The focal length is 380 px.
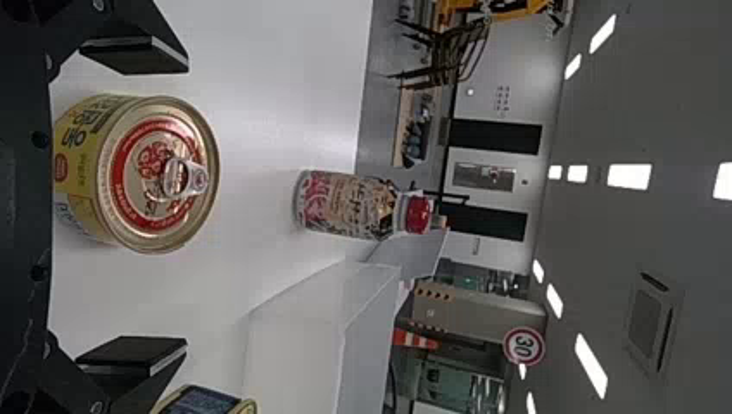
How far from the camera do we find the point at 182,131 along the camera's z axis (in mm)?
198

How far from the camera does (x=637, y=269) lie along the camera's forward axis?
12.746 ft

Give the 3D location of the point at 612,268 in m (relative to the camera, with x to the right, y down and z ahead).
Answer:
(2.992, 0.764, 4.515)

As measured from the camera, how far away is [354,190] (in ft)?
1.219

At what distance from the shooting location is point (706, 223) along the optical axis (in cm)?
293.7

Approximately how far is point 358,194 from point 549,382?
7.250m

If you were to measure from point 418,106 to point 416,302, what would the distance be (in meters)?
4.972

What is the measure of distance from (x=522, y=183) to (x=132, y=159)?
9.707 metres

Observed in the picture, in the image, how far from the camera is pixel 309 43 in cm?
37.8

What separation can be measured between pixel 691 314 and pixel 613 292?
1.497 meters

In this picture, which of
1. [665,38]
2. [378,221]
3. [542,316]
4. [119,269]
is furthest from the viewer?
[542,316]

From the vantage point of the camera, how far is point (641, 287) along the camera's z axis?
3697mm

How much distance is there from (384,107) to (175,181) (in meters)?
3.918

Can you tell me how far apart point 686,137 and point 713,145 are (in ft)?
1.438

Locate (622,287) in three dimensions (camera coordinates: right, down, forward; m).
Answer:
(2.888, 0.923, 4.178)

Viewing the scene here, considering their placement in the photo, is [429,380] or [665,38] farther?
[429,380]

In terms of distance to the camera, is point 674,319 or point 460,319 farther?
point 460,319

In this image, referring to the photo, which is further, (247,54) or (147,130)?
(247,54)

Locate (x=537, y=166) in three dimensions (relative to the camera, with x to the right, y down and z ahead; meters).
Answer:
(4.093, -0.940, 8.897)

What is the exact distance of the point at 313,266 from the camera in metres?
0.467

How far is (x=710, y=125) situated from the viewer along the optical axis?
311.7 cm

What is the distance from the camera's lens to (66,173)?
0.162m

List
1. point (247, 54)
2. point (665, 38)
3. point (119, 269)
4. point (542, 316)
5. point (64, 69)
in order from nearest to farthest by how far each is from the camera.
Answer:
point (64, 69) < point (119, 269) < point (247, 54) < point (665, 38) < point (542, 316)
